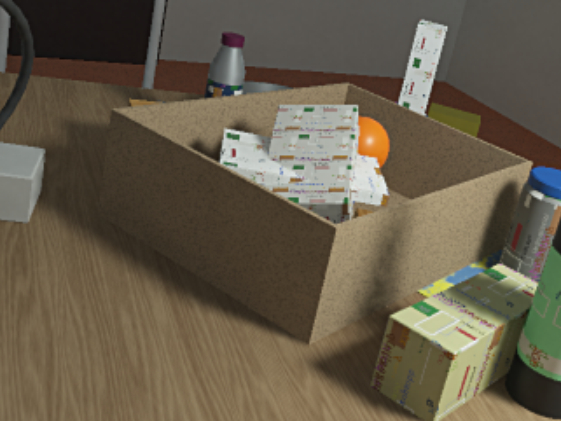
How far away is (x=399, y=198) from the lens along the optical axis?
1174 mm

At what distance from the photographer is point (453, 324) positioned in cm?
73.9

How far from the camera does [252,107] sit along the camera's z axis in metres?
1.08

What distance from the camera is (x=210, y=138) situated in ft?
3.43

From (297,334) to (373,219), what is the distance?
0.417ft

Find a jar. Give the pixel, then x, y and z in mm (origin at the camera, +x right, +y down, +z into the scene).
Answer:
(537, 220), at (289, 12, 952)

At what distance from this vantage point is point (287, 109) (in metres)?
1.01

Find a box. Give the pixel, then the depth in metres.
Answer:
(453, 343), 0.709 metres

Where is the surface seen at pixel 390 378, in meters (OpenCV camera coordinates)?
(0.095, 0.144, 0.745)

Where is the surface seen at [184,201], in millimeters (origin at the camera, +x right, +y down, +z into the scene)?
(-92, -9, 880)

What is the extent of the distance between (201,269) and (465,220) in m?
0.30

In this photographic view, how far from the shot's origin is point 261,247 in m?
0.82

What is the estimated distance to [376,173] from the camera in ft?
3.17

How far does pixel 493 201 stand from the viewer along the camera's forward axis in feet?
3.29
